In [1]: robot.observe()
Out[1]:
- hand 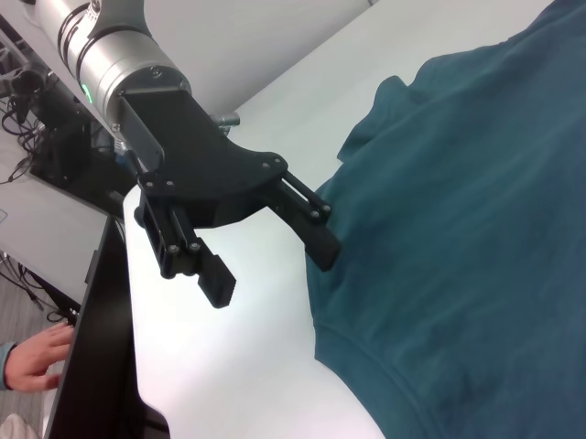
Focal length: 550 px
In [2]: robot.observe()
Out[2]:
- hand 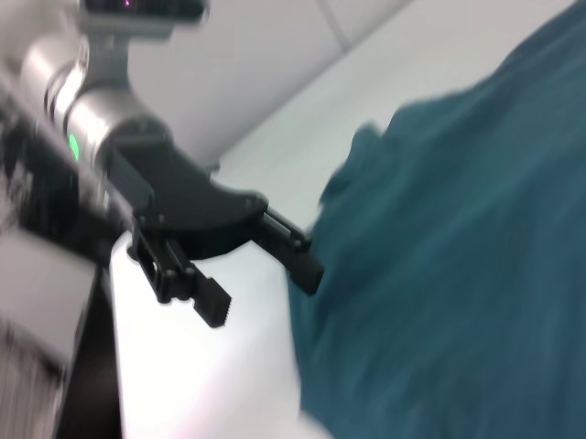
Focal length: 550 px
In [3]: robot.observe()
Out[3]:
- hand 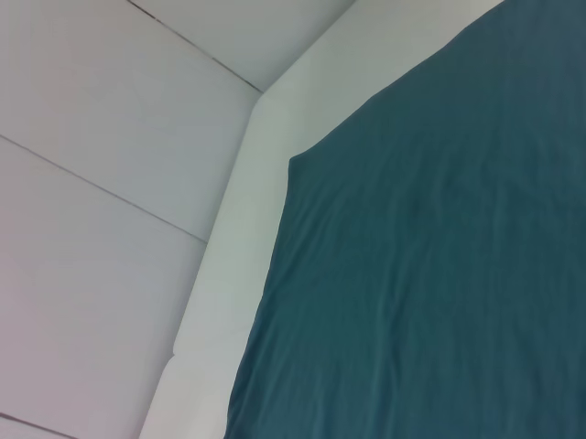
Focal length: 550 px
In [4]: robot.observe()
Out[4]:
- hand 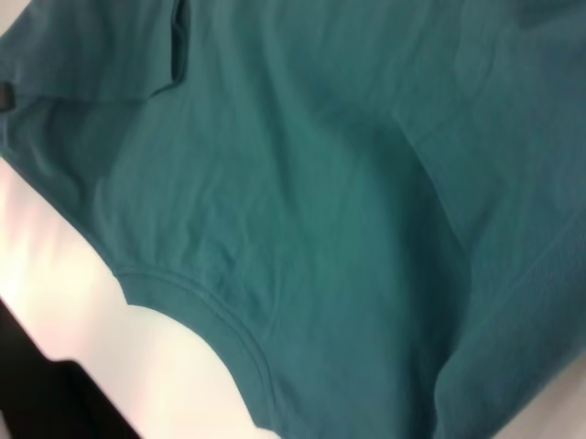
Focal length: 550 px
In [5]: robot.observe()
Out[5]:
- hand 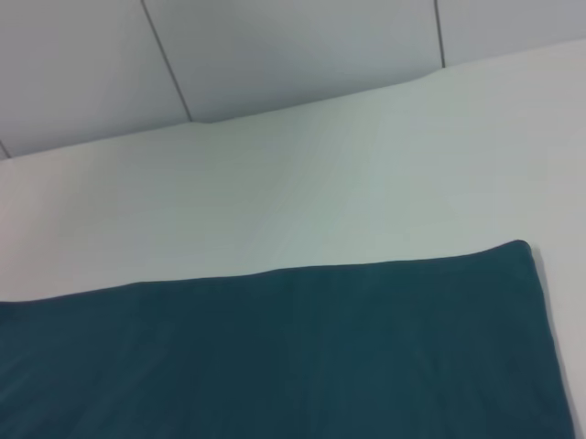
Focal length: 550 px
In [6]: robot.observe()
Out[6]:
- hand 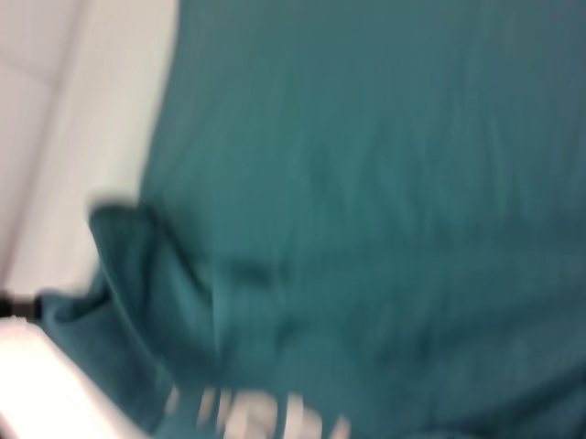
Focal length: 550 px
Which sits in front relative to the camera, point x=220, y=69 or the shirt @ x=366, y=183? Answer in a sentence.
The nearer to the camera, of point x=220, y=69 and the shirt @ x=366, y=183, is the shirt @ x=366, y=183.

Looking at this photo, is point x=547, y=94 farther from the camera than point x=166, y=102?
no

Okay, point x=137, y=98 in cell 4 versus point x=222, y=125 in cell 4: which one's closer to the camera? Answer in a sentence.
Point x=137, y=98 in cell 4 and point x=222, y=125 in cell 4 differ in depth, and the closer of them is point x=222, y=125 in cell 4.

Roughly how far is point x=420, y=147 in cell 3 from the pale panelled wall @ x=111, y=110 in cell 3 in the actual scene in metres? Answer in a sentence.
Point x=420, y=147 in cell 3 and the pale panelled wall @ x=111, y=110 in cell 3 are 0.664 m apart.

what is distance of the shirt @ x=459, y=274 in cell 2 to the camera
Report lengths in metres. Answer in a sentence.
The shirt @ x=459, y=274 in cell 2 appears at a camera distance of 0.382 m.

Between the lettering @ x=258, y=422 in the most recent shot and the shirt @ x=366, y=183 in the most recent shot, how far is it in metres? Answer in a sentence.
The lettering @ x=258, y=422 in the most recent shot lies at a distance from the shirt @ x=366, y=183 in the most recent shot of about 0.176 m.

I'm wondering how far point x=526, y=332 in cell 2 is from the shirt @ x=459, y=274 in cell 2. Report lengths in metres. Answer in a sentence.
Going straight from the shirt @ x=459, y=274 in cell 2 to point x=526, y=332 in cell 2 covers 0.067 m.

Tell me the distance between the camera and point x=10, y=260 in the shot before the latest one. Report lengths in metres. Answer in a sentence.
The distance between the lens and point x=10, y=260 in the shot before the latest one is 0.684 m.

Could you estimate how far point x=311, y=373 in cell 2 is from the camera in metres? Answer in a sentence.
The depth of point x=311, y=373 in cell 2 is 0.400 m.

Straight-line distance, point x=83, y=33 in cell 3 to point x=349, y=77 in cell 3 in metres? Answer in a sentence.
Measured in 3D, the distance from point x=83, y=33 in cell 3 to point x=349, y=77 in cell 3 is 0.534 m.

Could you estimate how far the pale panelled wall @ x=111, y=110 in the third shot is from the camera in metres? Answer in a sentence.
Along the camera's viewing axis, the pale panelled wall @ x=111, y=110 in the third shot is 1.024 m out.

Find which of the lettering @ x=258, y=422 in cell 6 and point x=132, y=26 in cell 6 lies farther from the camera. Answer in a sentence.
Of the lettering @ x=258, y=422 in cell 6 and point x=132, y=26 in cell 6, the camera is farther from point x=132, y=26 in cell 6.

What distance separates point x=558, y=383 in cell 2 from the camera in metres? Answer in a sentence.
The depth of point x=558, y=383 in cell 2 is 0.295 m.

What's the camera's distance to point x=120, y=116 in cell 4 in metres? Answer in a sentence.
The distance between the lens and point x=120, y=116 in cell 4 is 0.438 m.

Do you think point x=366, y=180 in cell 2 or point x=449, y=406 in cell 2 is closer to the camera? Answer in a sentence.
Looking at point x=366, y=180 in cell 2 and point x=449, y=406 in cell 2, what sits nearer the lens is point x=449, y=406 in cell 2.

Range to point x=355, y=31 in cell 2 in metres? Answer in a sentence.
The photo places point x=355, y=31 in cell 2 at a depth of 0.796 m.

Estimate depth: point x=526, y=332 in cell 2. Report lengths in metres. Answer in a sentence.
Relative to the camera, point x=526, y=332 in cell 2 sits at a depth of 0.325 m.

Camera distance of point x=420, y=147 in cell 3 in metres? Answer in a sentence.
In camera coordinates, point x=420, y=147 in cell 3 has a depth of 0.572 m.

